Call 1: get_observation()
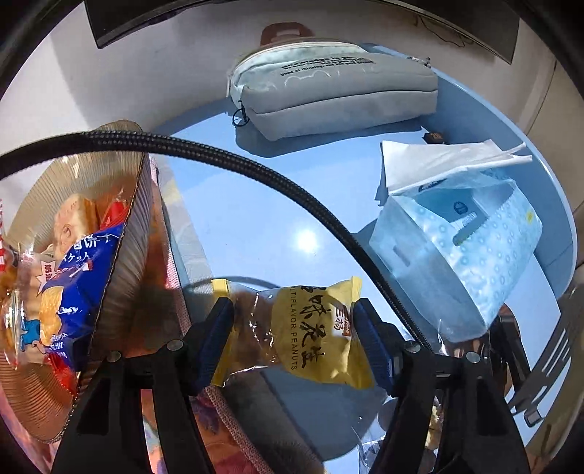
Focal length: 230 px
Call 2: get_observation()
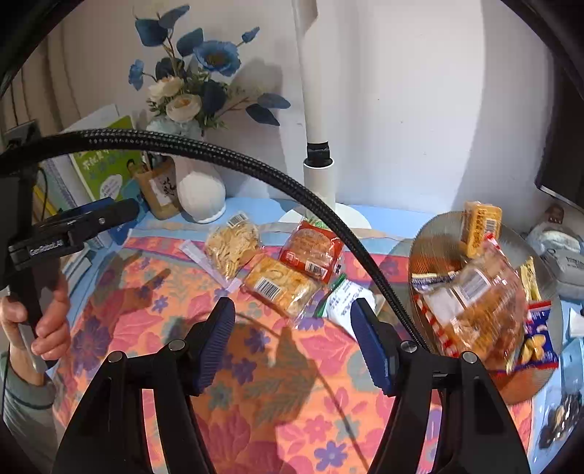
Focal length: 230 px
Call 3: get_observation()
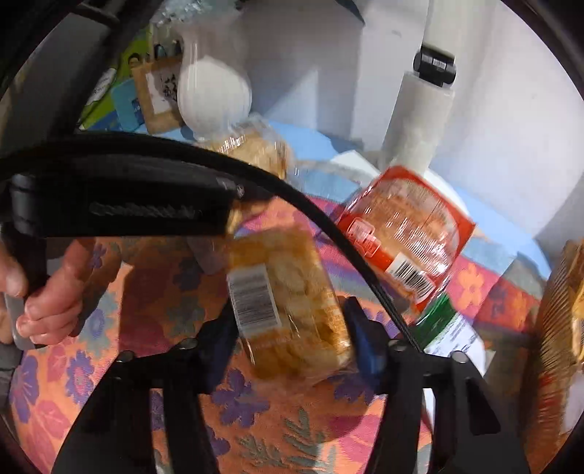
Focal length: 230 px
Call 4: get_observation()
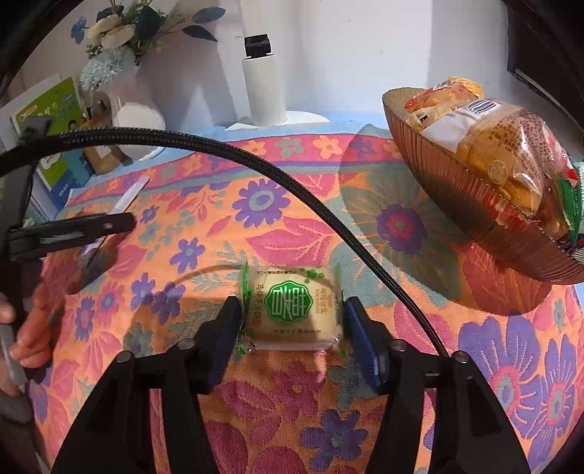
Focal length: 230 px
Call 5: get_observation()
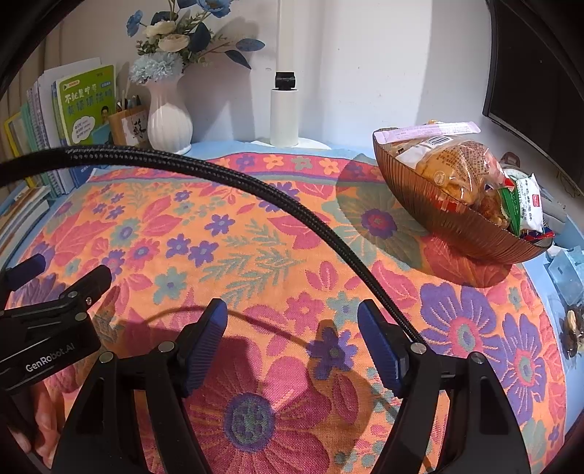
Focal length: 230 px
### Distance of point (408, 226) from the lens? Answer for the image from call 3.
107 millimetres

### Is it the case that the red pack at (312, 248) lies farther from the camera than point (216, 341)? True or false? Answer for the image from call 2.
true

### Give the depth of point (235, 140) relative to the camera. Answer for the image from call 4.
223 millimetres

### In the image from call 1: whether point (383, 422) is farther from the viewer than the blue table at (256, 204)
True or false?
false

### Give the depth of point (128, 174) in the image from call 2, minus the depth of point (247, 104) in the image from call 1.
258 millimetres

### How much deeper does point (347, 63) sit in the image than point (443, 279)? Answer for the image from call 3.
91 millimetres

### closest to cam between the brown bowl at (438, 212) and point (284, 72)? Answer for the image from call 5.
the brown bowl at (438, 212)

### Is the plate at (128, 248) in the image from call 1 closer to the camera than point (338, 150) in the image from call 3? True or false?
true

